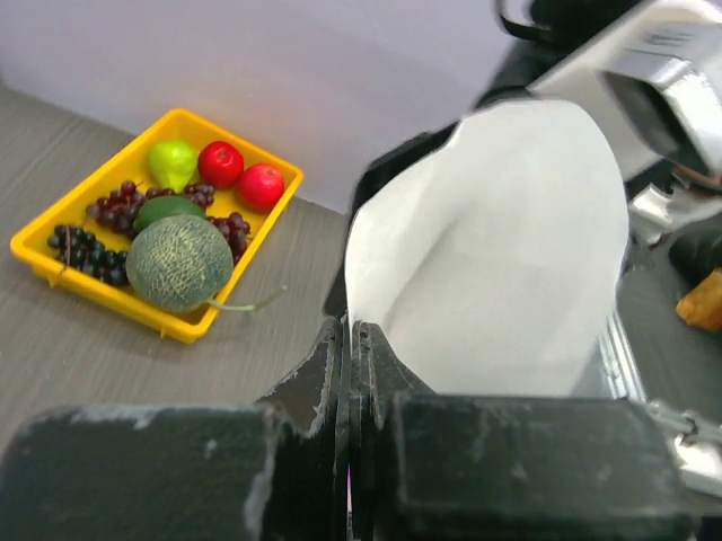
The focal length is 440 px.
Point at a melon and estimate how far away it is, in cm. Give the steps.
Location: (178, 264)
Edge pixels: (167, 311), (227, 244)
Size in pixels = √((227 - 167)² + (311 - 244)²) = 90 px
Real size ≈ 10.4 cm
Distance from the camera = focal length × real size / size in pixels = 440 × 10.4 / 90 = 50.8 cm
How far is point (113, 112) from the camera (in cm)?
76.6
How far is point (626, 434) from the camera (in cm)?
3.3
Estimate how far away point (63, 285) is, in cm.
55.0
